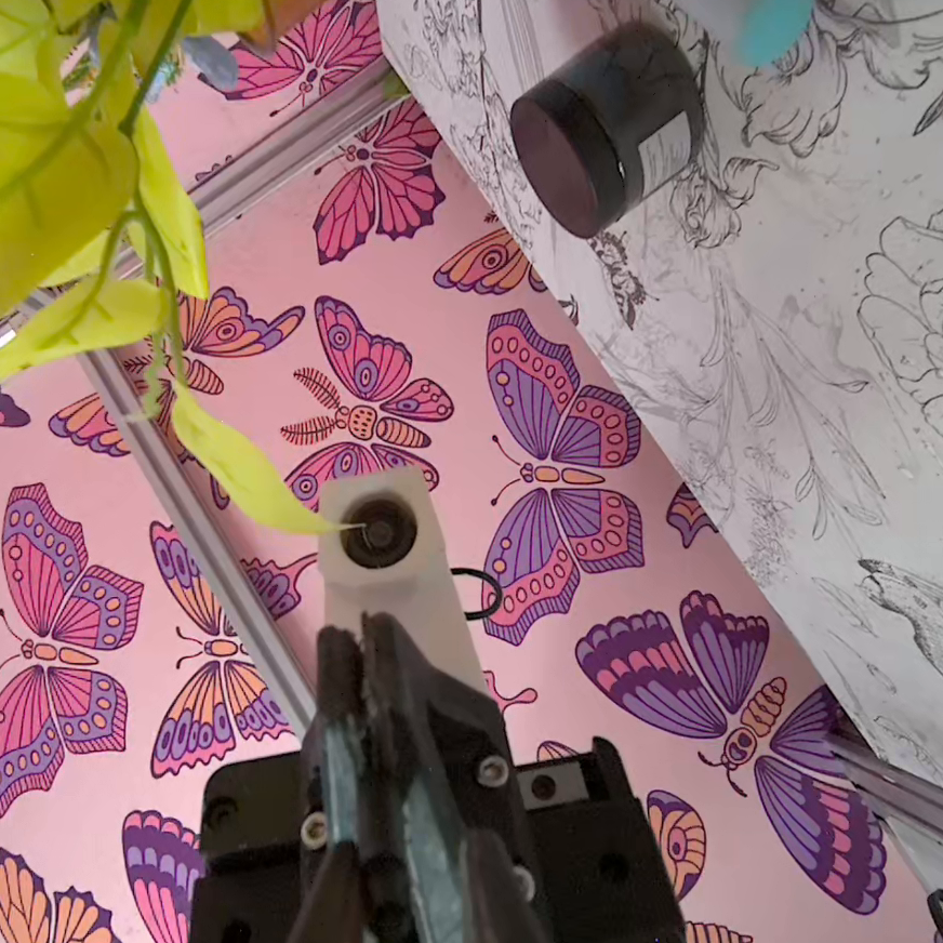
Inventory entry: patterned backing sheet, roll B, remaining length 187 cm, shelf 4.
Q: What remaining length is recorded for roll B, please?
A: The recorded remaining length for roll B is 187 cm.
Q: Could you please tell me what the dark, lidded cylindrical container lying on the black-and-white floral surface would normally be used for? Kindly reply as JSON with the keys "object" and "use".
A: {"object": "dark lidded jar", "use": "storing and protecting small amounts of a product or substance"}
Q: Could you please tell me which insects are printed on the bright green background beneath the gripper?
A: The background is actually pink, and it is printed with butterflies and moths.
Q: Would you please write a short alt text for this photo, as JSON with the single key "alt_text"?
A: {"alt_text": "A robot gripper seen from above a pink patterned surface, with yellow-green leaves at the upper left and a black-and-white floral print at the right."}
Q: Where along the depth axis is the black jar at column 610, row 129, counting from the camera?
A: 31.3 centimetres.
